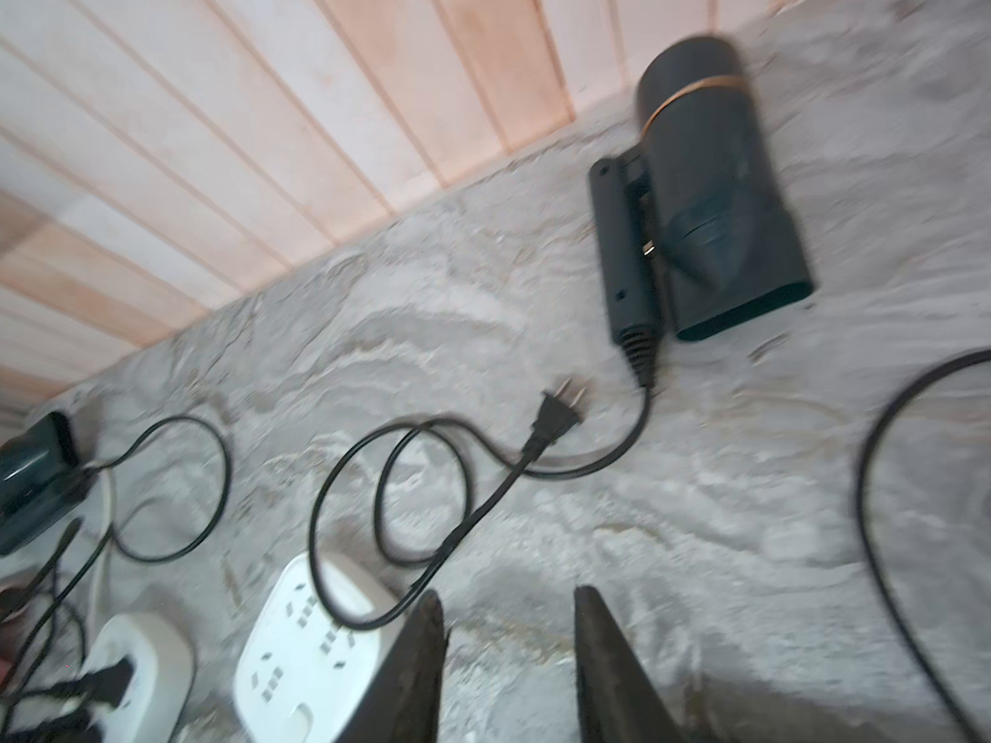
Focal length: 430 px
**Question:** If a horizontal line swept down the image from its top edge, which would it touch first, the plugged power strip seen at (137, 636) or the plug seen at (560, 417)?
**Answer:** the plug

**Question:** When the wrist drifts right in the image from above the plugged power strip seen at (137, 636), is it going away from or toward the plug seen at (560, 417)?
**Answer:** toward

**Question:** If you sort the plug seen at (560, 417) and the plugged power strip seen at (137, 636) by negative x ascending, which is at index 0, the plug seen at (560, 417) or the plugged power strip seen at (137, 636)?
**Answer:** the plug

